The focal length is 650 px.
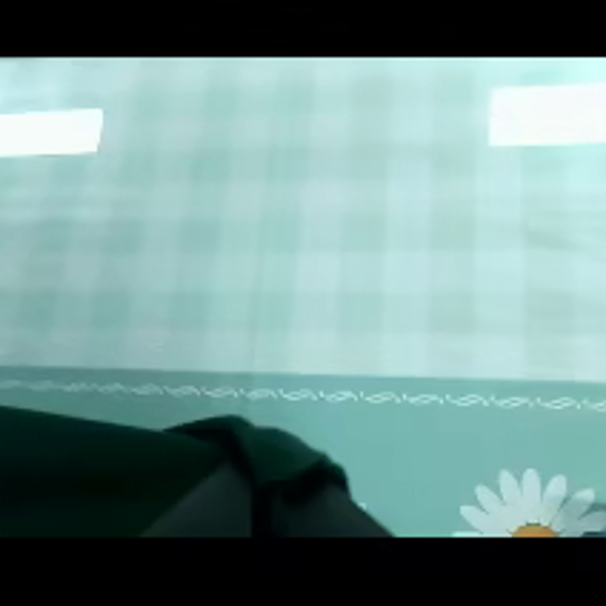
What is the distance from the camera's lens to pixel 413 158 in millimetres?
650

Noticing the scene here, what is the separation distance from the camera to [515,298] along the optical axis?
58.8 cm

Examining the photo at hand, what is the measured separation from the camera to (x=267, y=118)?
689 millimetres

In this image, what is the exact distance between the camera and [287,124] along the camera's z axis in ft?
2.240

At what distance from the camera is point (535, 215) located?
611 millimetres

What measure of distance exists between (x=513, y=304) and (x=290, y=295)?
0.649 ft

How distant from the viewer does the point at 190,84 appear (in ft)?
2.354

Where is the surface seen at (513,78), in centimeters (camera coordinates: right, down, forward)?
(20.2, -21.7, 66.4)

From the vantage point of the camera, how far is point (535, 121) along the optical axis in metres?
0.644

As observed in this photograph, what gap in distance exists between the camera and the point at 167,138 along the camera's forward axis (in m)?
0.692

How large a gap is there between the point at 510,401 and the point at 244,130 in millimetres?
374

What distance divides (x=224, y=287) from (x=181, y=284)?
1.71 inches

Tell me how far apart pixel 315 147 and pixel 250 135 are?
0.071 meters

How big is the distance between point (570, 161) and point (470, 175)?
88 millimetres

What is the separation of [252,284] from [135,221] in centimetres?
14.3

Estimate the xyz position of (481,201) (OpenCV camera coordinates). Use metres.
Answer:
(0.164, -0.093, 0.623)

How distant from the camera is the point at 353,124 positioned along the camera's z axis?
2.208 ft

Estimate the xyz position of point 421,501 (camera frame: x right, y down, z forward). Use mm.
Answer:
(96, 162, 534)
